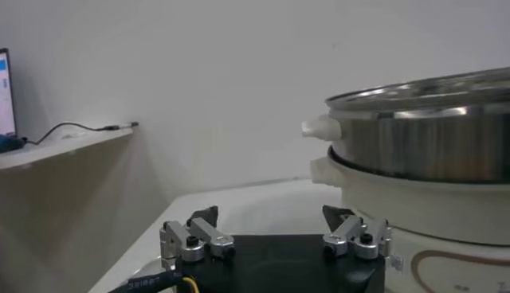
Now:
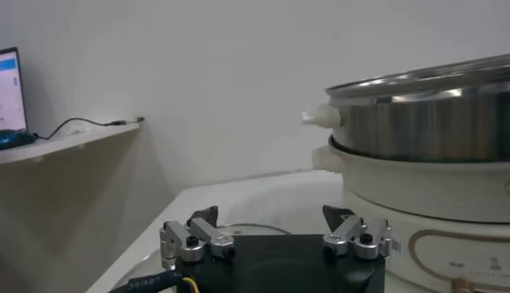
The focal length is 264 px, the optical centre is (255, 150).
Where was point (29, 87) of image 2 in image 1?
[20, 90]
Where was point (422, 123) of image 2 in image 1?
[426, 141]
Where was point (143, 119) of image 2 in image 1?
[137, 124]
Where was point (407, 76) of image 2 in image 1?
[409, 86]
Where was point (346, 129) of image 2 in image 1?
[346, 142]
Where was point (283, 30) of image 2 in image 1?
[281, 37]
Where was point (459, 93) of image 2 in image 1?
[464, 112]
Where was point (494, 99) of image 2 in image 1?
[501, 119]
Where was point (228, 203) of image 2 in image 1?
[225, 210]
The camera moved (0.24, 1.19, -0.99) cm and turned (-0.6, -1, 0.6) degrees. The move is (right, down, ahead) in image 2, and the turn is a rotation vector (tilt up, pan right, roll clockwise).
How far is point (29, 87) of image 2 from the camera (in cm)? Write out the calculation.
In image 1: (20, 90)
Lens distortion: small
Without the rotation = (20, 90) rotated by (0.6, 1, -0.6) degrees = (27, 90)
Shift in y = 90 - 87 = 3 px, too small to triangulate
Estimated depth: about 78.7 cm
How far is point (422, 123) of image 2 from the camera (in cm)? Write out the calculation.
In image 1: (426, 141)
Lens distortion: small
Without the rotation = (426, 141) rotated by (0.6, 1, -0.6) degrees = (433, 136)
Shift in y = 136 - 123 = 13 px
Pixels from centre = 136 - 150 = -14 px
Depth = (focal length * move down - pixels from centre * move ahead) / shift = (264 * 1.19 - (-14) * (-0.99)) / 13 = (314.16 - 13.86) / 13 = 300.3 / 13 = 23.1 cm
